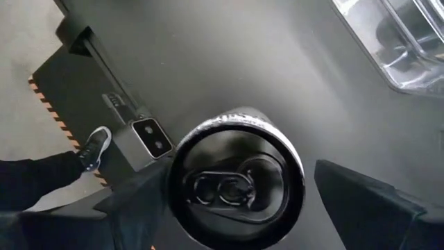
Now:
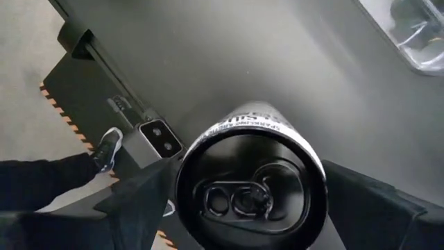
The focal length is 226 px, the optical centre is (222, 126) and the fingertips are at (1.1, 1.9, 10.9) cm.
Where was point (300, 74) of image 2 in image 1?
[288, 84]
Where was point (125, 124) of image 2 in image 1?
[117, 120]
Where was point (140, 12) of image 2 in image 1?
[140, 13]
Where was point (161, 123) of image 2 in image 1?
[153, 122]
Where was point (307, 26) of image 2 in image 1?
[300, 42]
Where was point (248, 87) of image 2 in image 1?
[238, 92]
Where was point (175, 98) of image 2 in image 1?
[169, 98]
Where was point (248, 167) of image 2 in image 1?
[235, 160]
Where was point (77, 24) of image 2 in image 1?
[77, 20]
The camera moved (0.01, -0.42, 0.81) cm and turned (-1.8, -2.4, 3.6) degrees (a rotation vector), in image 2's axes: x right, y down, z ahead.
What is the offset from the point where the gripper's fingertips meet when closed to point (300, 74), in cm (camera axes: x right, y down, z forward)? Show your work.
Match in image 1: (288, 84)
Lens distortion: small
With the camera's turn undone = (288, 84) rotated by (1.8, 2.4, -3.6) degrees = (296, 72)
Disparity in x = 296 - 300 = -4 px, too small to triangulate
Depth ~ 21.8 cm
Right of the camera = (x - centre x) * depth / focal length = (300 - 222) * 21.8 / 226 = 7.5 cm
Down from the camera = (y - centre y) * depth / focal length = (74 - 126) * 21.8 / 226 = -5.0 cm
From the fingertips = (right, down, depth) - fingertips = (7.5, -5.0, 21.8) - (1.1, 1.9, 10.9) = (6.4, -6.9, 10.9) cm
Between the fingers? no
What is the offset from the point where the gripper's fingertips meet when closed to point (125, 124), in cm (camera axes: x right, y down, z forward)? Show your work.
Match in image 1: (117, 120)
Lens distortion: small
With the camera's turn undone = (117, 120) rotated by (1.8, 2.4, -3.6) degrees = (128, 119)
Disparity in y = 119 - 124 = -5 px, too small to triangulate
Depth ~ 21.7 cm
Right of the camera ~ -9.5 cm
Down from the camera ~ -0.2 cm
From the fingertips = (right, down, depth) - fingertips = (-9.5, -0.2, 21.7) - (1.1, 1.9, 10.9) = (-10.6, -2.1, 10.8) cm
Between the fingers? no
